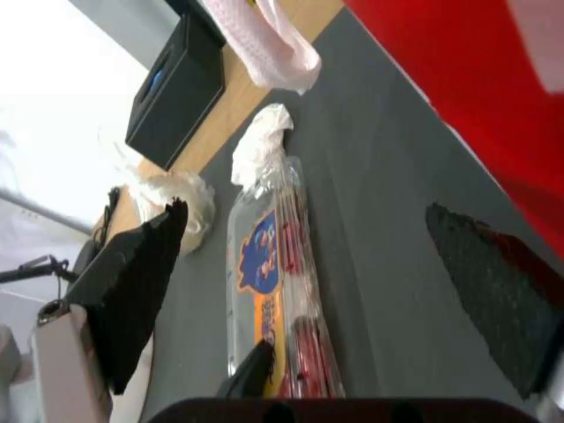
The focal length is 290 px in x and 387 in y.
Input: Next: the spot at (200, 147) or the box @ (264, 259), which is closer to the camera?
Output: The box @ (264, 259).
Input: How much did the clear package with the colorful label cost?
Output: The photo doesn't show a price I can make out, so I can't tell what it cost.
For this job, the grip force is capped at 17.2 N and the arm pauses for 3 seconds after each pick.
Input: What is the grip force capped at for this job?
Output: 17.2 N
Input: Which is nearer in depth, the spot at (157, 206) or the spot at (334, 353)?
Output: The spot at (334, 353).
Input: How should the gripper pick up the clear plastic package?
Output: Grip it gently across its narrow sides so the thin plastic doesn't get crushed.
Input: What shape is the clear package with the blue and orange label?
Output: Long and roughly rectangular
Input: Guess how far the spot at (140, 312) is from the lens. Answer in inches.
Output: 3.4 inches.
